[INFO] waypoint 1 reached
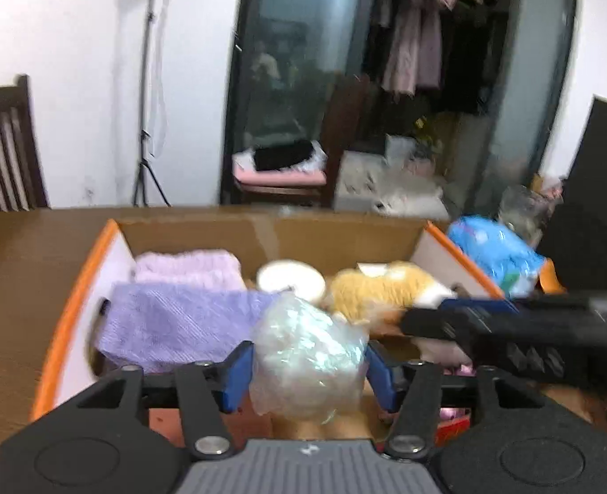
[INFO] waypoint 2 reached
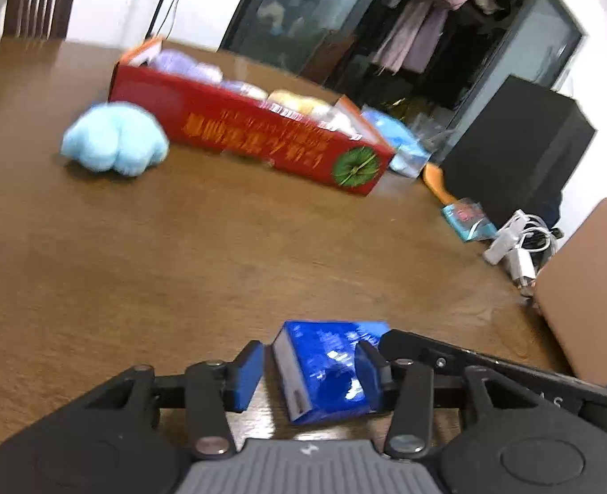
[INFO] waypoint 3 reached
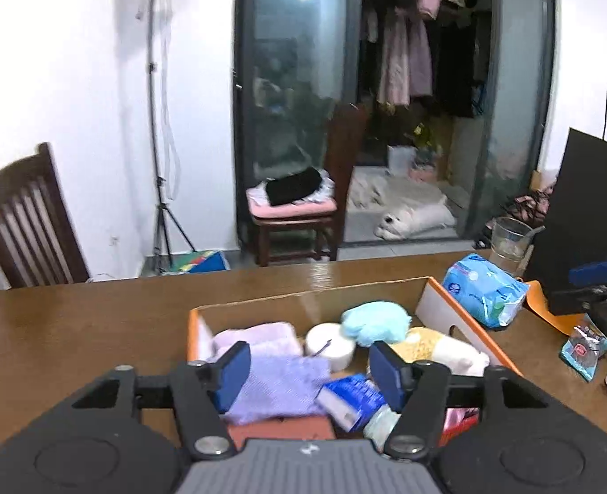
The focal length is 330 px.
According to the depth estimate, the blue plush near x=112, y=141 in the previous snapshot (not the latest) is 0.22 m from the camera.
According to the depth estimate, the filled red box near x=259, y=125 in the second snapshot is 0.32 m from the camera.
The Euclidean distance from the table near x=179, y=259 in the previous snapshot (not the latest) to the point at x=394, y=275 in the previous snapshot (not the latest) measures 0.20 m.
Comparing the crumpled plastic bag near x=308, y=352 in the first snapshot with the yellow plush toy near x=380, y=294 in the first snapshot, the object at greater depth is the yellow plush toy.
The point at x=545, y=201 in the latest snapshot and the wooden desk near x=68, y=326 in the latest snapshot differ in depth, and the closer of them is the wooden desk near x=68, y=326 in the latest snapshot.
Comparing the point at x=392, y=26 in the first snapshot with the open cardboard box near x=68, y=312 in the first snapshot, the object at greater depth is the point at x=392, y=26 in the first snapshot.
